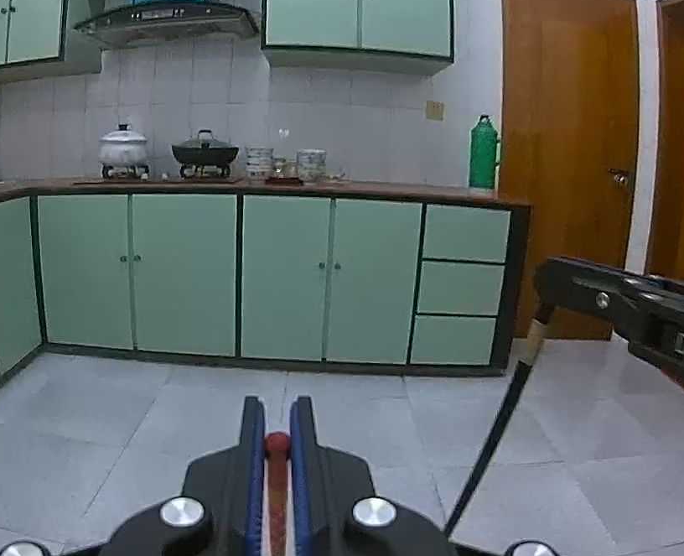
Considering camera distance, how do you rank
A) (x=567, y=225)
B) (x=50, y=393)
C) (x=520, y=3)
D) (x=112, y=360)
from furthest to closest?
(x=567, y=225), (x=520, y=3), (x=112, y=360), (x=50, y=393)

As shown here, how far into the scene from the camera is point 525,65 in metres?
2.458

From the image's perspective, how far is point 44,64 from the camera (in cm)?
198.0

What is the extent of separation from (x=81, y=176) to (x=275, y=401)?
1.609 metres

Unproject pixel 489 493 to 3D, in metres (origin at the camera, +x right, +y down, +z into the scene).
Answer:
(0.461, 0.643, 1.424)

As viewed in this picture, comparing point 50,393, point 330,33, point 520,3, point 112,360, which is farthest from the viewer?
point 520,3

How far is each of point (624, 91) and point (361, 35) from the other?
165.5cm

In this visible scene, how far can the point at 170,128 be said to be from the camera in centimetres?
243.9

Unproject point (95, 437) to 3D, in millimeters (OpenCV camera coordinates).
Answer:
(-813, 535, 1520)

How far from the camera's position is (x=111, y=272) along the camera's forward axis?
2.050m

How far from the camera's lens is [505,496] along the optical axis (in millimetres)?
1418

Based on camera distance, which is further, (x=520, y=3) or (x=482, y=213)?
(x=520, y=3)

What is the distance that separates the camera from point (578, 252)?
8.954 feet

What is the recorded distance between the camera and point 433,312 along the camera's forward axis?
2150mm

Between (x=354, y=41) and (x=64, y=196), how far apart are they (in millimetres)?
1387

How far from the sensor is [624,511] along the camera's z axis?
1.311 meters

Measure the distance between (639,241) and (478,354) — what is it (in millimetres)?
1357

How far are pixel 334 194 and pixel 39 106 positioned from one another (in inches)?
68.79

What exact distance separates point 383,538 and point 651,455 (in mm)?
2035

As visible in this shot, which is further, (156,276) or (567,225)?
(567,225)

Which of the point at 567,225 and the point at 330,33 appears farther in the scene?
the point at 567,225

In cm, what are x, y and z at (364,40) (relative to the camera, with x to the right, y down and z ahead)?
(11.2, -96.8, 195.7)

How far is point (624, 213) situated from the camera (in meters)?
2.689
